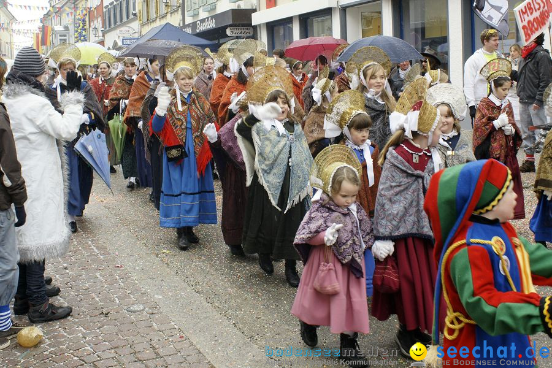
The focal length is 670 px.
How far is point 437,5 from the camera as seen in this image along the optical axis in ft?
52.1

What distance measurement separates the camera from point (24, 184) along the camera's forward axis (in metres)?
4.51

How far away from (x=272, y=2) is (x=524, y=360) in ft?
73.7

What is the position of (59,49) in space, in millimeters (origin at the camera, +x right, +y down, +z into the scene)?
(-4330, -2696, 13383)

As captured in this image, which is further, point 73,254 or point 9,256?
point 73,254

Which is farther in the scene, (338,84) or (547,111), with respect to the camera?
(338,84)

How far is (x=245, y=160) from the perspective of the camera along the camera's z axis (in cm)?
568

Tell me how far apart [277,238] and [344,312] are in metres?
1.63

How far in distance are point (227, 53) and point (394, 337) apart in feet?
20.1

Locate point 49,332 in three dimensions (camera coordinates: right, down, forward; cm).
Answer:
(-161, 106, 477)

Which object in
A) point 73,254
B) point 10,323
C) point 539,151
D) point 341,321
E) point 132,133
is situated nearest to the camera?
point 341,321

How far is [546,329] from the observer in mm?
2387

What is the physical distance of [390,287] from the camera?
4.10m

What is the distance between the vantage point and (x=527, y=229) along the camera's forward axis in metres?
7.12

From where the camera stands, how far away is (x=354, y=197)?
4.20 m

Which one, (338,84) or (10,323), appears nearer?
(10,323)

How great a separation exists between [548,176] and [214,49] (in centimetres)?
2458

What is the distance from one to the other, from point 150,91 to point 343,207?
4149 mm

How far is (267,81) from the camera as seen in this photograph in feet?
18.3

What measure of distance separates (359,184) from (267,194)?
1526 mm

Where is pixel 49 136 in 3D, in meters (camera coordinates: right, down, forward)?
(-1.69, -0.35, 4.99)

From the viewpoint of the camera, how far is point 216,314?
5090 mm

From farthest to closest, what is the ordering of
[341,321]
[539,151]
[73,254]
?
[539,151]
[73,254]
[341,321]
